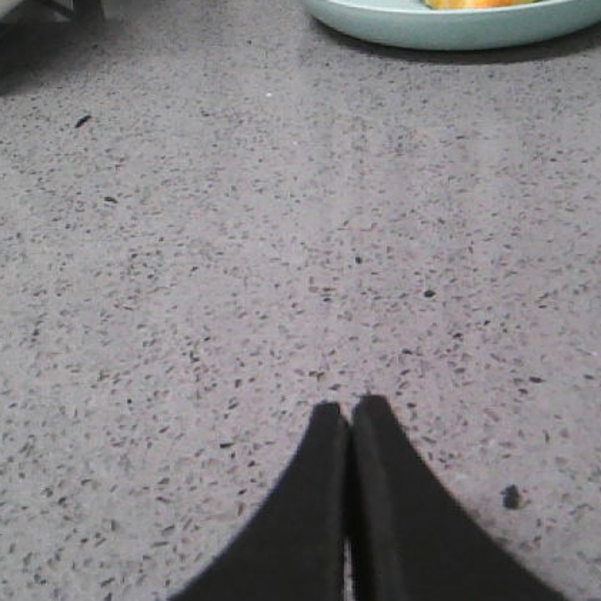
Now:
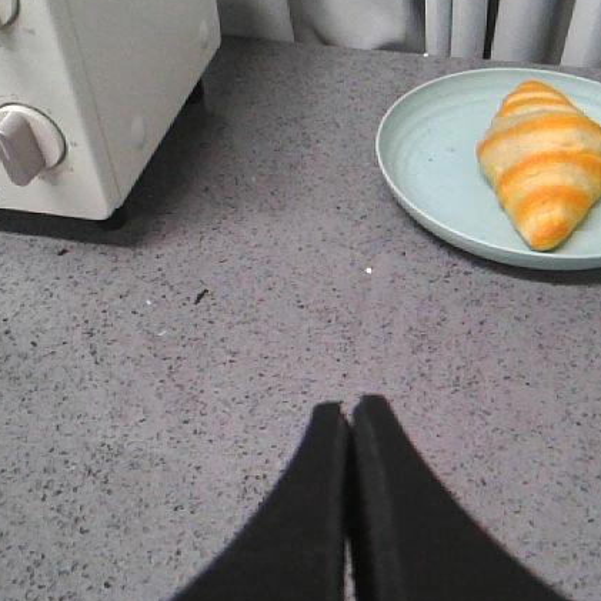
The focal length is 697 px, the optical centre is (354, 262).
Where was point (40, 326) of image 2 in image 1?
out of view
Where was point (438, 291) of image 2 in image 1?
[371, 85]
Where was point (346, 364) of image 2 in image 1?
[262, 152]
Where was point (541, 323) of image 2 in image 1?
[495, 92]
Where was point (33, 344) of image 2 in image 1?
out of view
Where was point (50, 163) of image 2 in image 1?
out of view
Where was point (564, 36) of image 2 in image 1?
out of view
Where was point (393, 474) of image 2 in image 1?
on the gripper
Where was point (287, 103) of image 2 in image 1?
out of view
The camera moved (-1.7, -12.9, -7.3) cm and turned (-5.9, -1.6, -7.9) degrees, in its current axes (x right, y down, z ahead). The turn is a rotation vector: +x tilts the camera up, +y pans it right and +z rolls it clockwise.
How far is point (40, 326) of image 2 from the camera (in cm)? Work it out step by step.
Same point in image 1: out of view, so can't triangulate
Estimated depth ≈ 36.5 cm
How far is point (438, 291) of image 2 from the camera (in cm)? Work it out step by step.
Same point in image 1: (371, 85)
Lens distortion: small
With the camera's turn undone = (371, 85) rotated by (5.9, 1.6, 7.9) degrees = (421, 12)
Shift in y = 12 - 291 = -279 px
Pixels from centre = 12 - 262 = -250 px
Depth = (focal length × move down - pixels from centre × move ahead) / shift = (697 × (-12.9) - (-250) × (-7.3)) / (-279) = (-8991.3 - 1825) / (-279) = -10816.3 / (-279) = 38.8 cm
